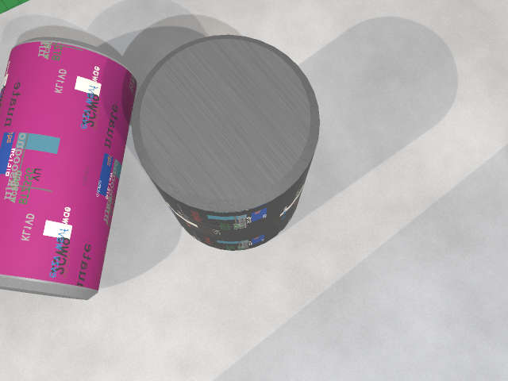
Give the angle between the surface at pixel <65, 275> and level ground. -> 48°
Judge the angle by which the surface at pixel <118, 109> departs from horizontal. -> 69°
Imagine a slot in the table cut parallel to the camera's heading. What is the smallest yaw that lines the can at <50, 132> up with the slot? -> 7°
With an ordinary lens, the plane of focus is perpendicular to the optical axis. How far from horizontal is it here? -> 14°
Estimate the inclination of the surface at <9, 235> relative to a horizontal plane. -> 1°
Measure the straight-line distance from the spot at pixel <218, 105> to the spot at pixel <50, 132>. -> 3.6 in
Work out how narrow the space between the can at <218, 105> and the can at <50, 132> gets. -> 0.8 in
